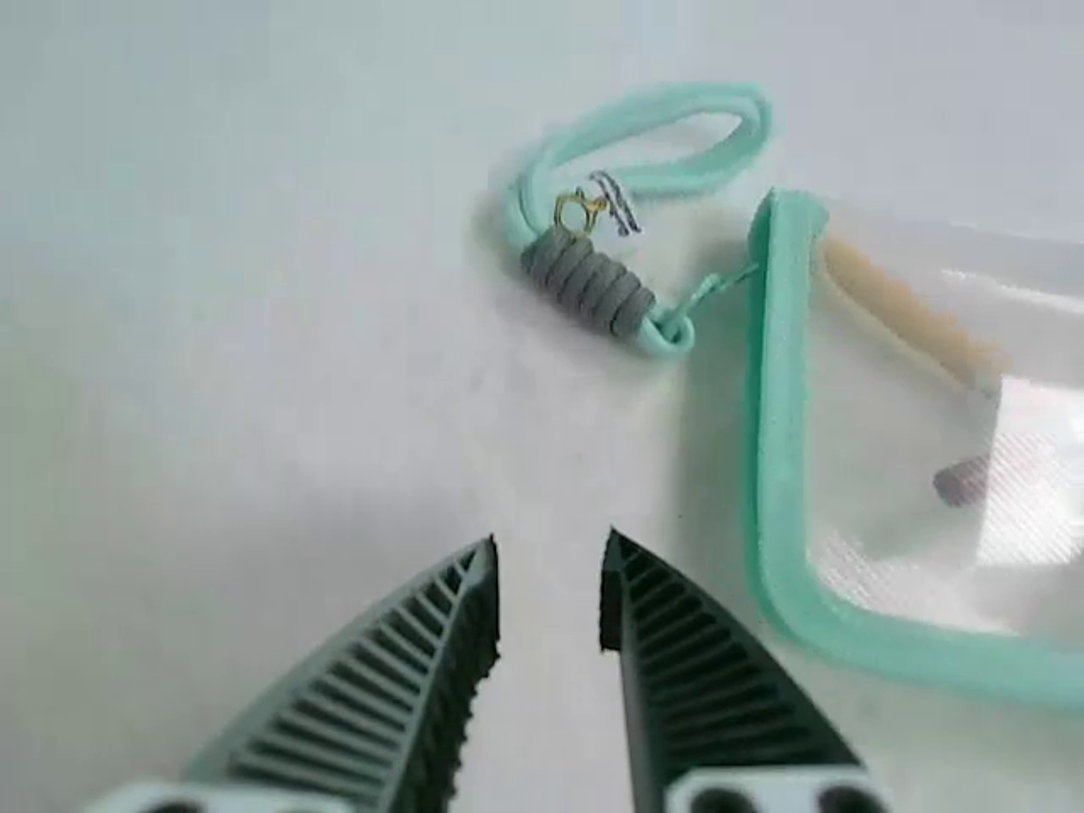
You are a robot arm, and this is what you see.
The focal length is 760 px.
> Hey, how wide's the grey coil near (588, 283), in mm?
20 mm
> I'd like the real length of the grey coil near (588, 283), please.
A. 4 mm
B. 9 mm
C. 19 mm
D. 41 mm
D.
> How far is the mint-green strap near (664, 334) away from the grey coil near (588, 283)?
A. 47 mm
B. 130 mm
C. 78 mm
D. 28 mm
D.
